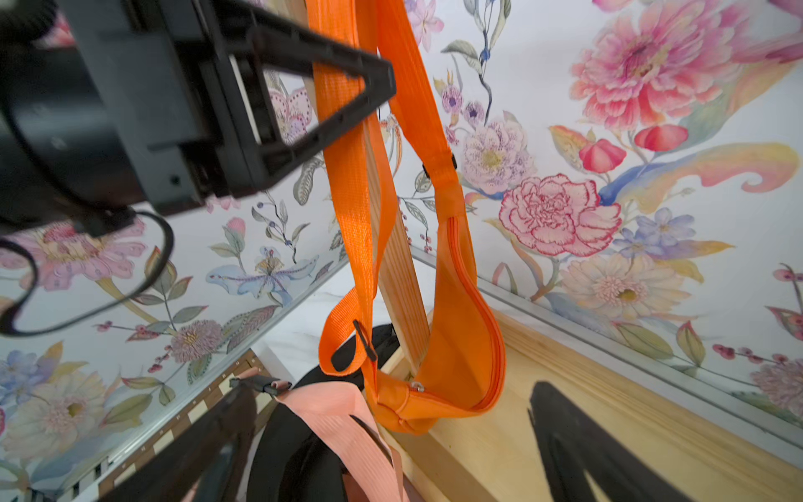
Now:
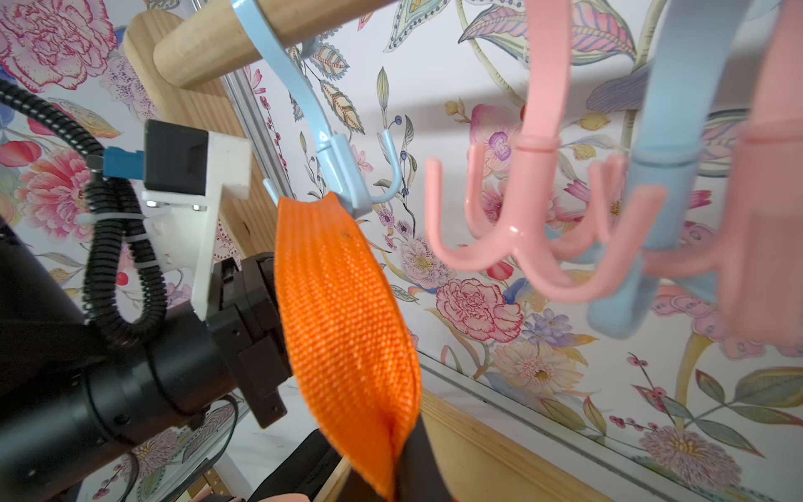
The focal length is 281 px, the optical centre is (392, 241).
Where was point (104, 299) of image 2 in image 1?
moved
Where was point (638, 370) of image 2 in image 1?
[786, 287]
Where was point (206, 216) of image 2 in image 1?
moved
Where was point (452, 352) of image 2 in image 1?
[508, 271]
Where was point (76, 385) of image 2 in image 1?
moved
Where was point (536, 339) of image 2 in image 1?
[632, 250]
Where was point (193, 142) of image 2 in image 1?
moved
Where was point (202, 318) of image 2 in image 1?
moved
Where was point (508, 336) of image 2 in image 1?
[592, 248]
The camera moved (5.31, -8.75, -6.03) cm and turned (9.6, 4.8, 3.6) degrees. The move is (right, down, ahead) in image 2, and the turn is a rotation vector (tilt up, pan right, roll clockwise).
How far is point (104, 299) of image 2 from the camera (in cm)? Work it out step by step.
Same point in image 1: it moved, so can't triangulate
Depth ~ 13.5 cm
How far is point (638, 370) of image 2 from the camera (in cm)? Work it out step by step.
Same point in image 1: (786, 287)
Lens distortion: small
Without the rotation = (786, 287) rotated by (-9.6, -4.8, -3.6) degrees = (738, 307)
Shift in x = 738 - 638 = 100 px
Pixels from centre = 738 - 392 = 346 px
Depth = (focal length * move right - pixels from centre * move ahead) / shift = (281 * 5.31 - 346 * (-6.03)) / 100 = (1492.11 - (-2086.38)) / 100 = 3578.49 / 100 = 35.8 cm
